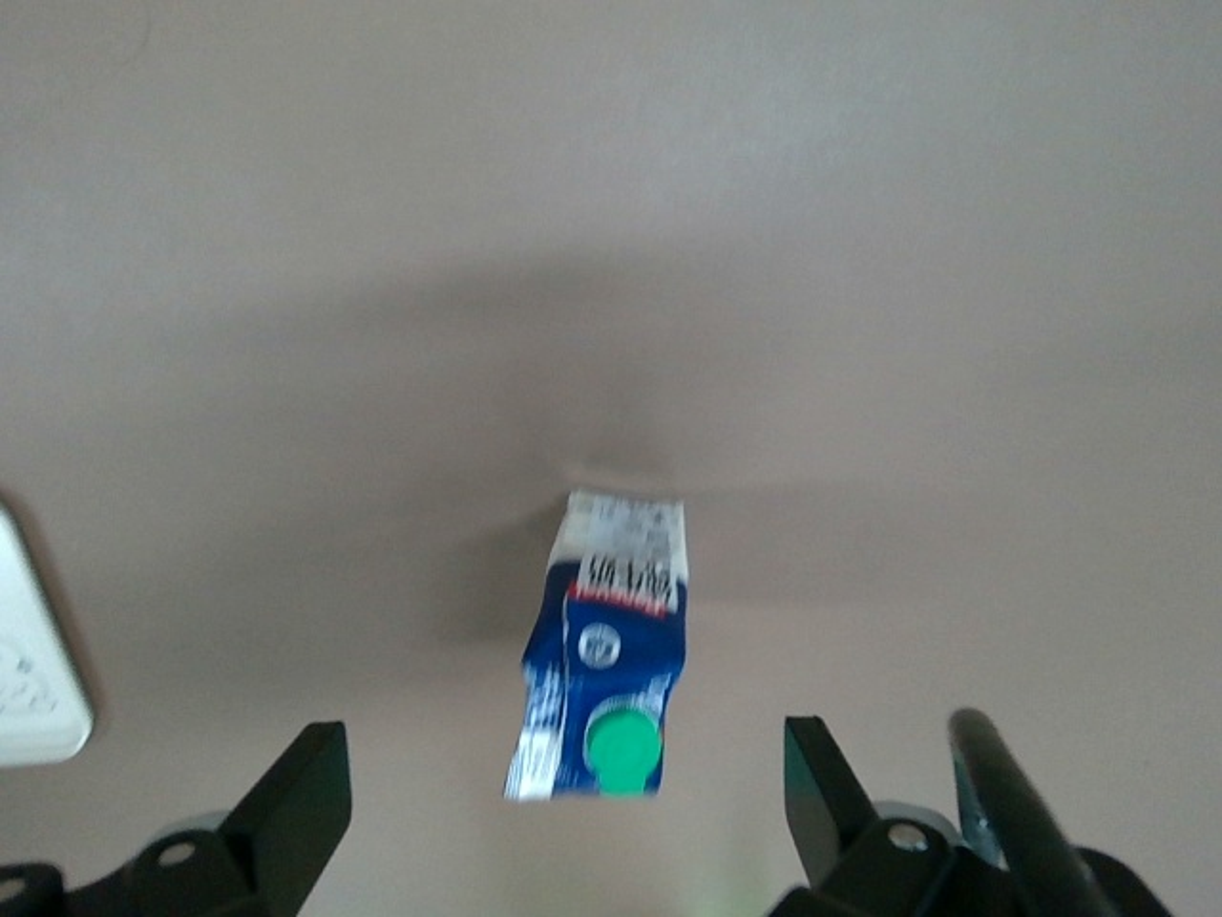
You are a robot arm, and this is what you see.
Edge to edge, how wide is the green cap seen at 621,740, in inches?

1.2 inches

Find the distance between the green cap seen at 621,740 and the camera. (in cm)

30.5 centimetres

